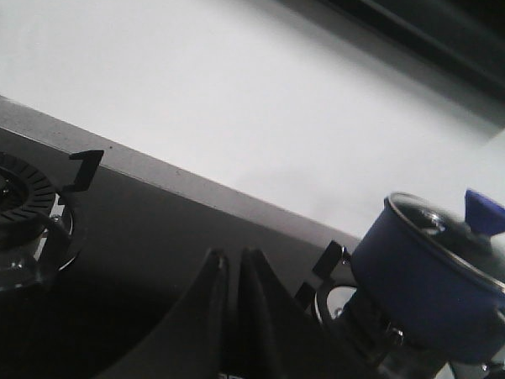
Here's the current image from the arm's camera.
which closer to fingertip, the spot at (484, 212) or the pot at (429, 282) -> the pot
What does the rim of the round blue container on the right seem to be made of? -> Shiny metal.
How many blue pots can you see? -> There is one blue pot in view.
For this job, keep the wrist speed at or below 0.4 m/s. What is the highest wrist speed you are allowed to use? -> 0.4 m/s.
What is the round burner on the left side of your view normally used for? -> It is normally used for heating cookware to cook food.
